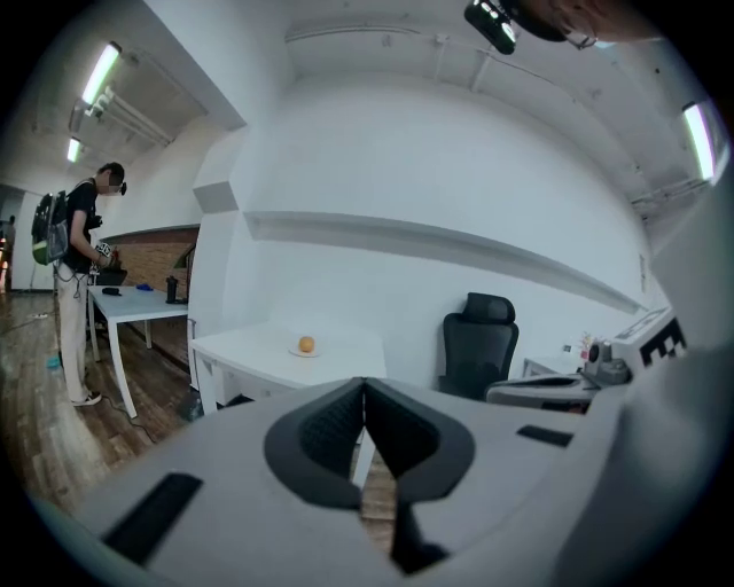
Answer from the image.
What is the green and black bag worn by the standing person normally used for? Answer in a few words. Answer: Carrying belongings
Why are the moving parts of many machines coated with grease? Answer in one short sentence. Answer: Grease reduces friction and wear between the parts.
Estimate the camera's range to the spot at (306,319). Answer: 1.101 m
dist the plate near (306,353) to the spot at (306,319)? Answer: 0.417 m
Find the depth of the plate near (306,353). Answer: 0.718 m
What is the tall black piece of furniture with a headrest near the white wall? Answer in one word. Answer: Chair
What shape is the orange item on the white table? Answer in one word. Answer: Round
